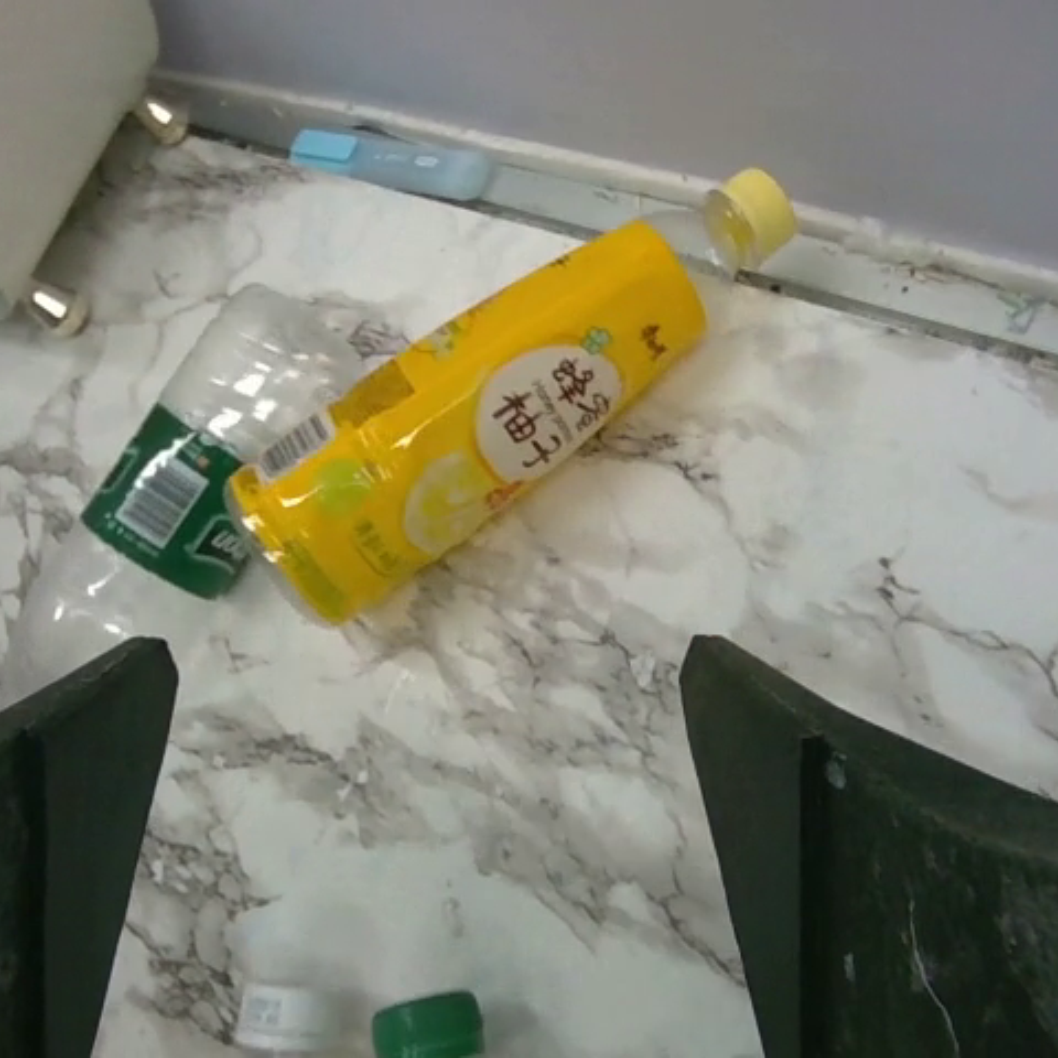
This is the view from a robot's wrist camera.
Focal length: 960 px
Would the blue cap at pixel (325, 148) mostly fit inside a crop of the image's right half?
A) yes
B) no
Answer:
B)
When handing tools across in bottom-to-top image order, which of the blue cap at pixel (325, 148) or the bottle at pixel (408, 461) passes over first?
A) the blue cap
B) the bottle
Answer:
B)
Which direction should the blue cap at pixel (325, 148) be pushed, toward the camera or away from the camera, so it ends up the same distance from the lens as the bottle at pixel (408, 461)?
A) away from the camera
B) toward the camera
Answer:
B)
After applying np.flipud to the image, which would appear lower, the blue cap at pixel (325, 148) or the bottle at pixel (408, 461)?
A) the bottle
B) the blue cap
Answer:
B)
